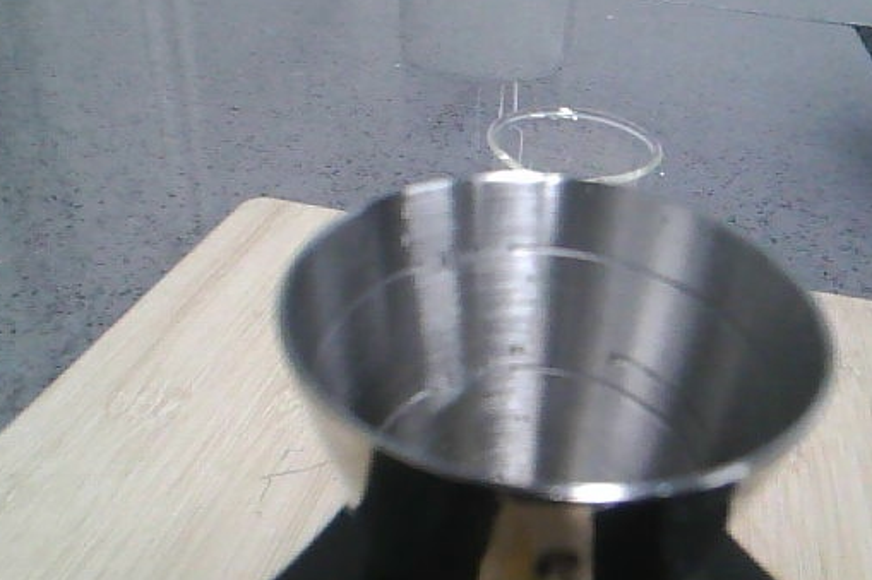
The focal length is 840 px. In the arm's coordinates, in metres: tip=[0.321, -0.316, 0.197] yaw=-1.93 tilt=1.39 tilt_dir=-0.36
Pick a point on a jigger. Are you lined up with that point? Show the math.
Jigger: pixel (557, 331)
Spot straight below the gripper: (520, 501)
Gap right in the image ~ 0.003 m
Gap up in the image ~ -0.001 m
Image right, in the arm's axes = (cos(yaw), sin(yaw)) = (cos(-1.93), sin(-1.93)) = (-0.352, -0.936)
Image up, in the arm's axes = (-sin(yaw), cos(yaw)) = (0.936, -0.352)
Move = gap right * image right + gap up * image up = 0.003 * (-0.352, -0.936) + (-0.001) * (0.936, -0.352) = (-0.002, -0.002) m
Target = tip + move = (0.321, -0.316) + (-0.002, -0.002) = (0.319, -0.318) m
Distance to move = sqrt((-0.002)**2 + (-0.002)**2) = 0.003 m
Lined up (within 0.02 m)? 0.003 < 0.02, so yes
